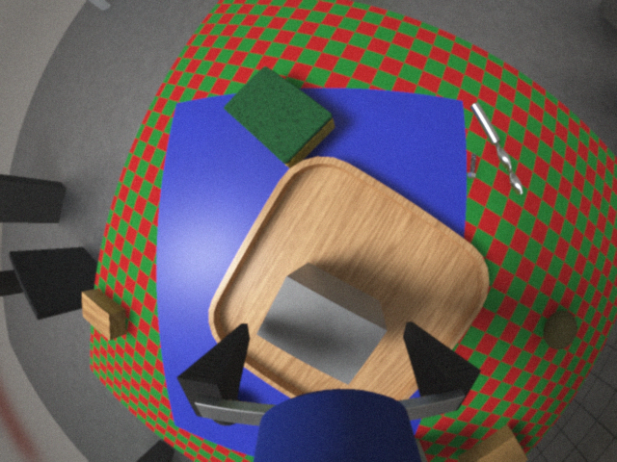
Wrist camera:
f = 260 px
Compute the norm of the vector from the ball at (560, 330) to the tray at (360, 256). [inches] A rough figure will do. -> 9 inches
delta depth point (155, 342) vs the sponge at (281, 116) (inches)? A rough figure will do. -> 3 inches
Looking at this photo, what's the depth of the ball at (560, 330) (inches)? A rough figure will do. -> 6 inches
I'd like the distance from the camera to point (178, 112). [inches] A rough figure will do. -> 11 inches
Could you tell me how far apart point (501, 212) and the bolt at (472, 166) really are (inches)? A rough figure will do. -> 2 inches
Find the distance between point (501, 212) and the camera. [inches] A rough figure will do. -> 8 inches
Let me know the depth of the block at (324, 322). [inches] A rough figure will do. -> 6 inches
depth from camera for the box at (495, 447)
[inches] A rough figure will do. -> 7 inches
